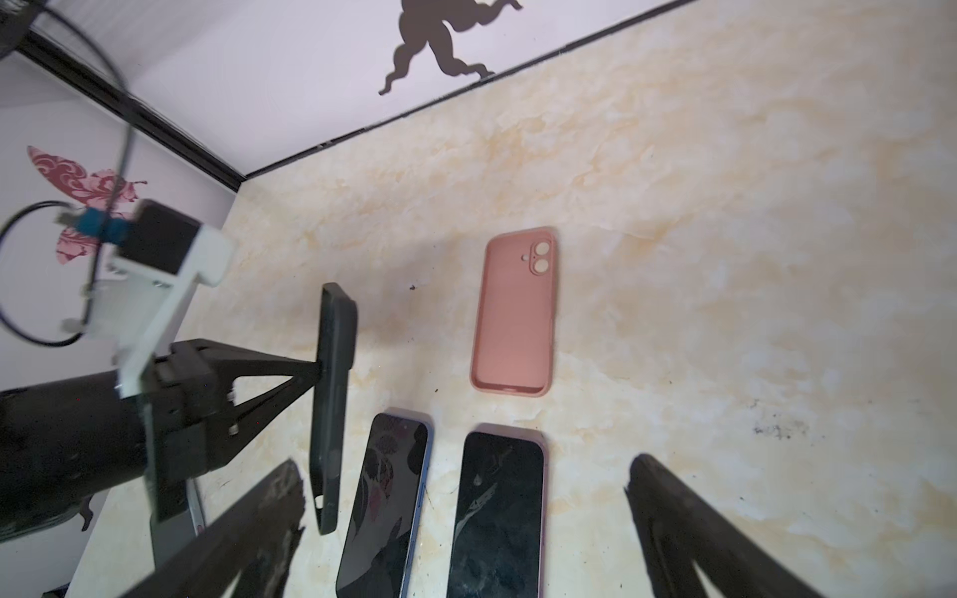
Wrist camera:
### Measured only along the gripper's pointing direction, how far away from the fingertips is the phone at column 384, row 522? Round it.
Approx. 12 cm.

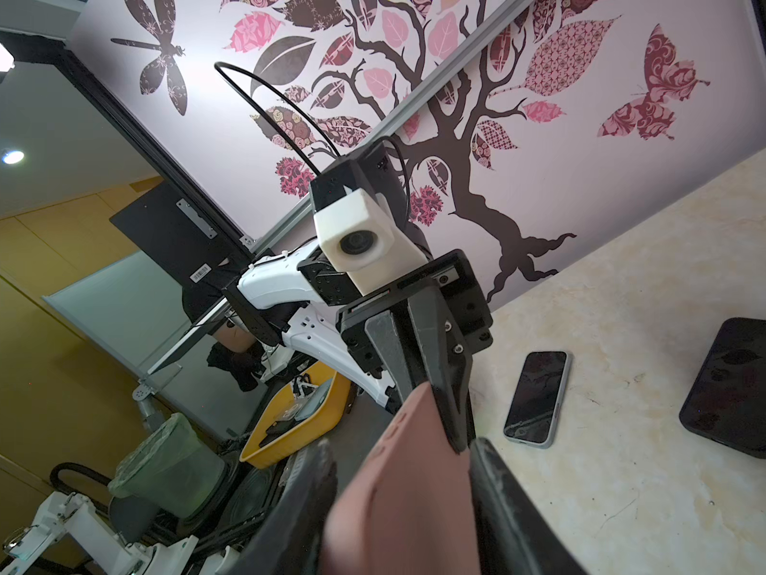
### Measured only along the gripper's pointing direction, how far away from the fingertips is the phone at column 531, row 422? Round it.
Approx. 26 cm.

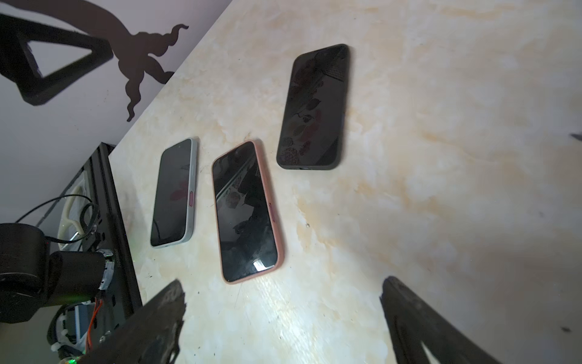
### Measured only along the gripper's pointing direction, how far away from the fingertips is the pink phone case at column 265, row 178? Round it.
Approx. 15 cm.

